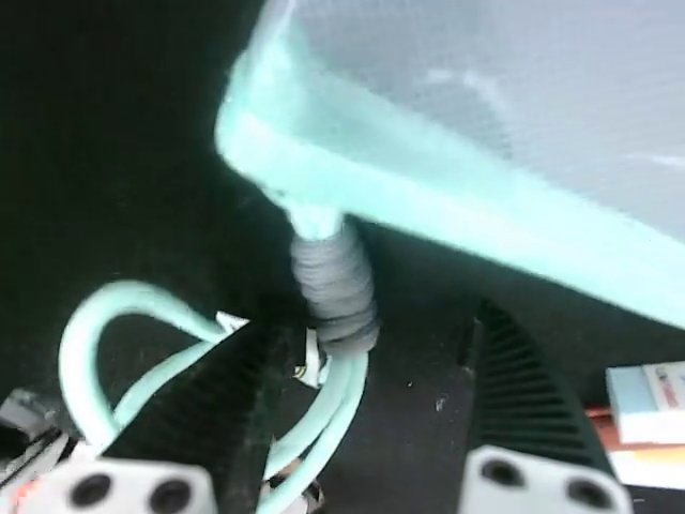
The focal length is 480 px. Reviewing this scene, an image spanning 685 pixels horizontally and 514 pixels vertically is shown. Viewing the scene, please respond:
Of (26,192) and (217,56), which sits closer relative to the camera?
(217,56)

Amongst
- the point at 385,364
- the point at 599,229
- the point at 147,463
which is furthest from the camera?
the point at 385,364

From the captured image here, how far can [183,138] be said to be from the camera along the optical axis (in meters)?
0.107

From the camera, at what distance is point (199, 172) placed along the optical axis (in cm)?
11.2

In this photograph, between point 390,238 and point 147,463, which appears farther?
point 390,238

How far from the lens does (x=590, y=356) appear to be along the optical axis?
0.134 meters

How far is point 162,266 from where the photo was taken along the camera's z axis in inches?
5.29

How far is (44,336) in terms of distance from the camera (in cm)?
16.6

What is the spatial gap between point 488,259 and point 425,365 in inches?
1.82

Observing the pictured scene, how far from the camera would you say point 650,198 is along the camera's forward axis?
0.331ft

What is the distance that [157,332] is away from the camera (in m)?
0.156

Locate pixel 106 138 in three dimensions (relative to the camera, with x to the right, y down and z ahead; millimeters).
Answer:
(-52, -25, 110)

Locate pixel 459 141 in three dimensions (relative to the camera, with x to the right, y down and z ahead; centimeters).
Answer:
(2.5, -2.2, 9.9)

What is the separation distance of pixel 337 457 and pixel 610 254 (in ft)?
0.433

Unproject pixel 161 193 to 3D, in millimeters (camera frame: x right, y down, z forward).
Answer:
(-42, -14, 118)

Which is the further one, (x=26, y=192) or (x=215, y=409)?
(x=26, y=192)

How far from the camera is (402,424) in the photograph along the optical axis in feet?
0.562

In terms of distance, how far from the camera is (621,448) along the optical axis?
0.487 feet

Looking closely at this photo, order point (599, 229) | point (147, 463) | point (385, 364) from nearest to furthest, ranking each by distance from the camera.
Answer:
point (147, 463) < point (599, 229) < point (385, 364)

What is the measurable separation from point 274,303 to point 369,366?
0.125ft

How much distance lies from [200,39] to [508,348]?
0.293 feet

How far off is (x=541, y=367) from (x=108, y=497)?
82mm

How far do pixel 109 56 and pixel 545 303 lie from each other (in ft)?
0.374
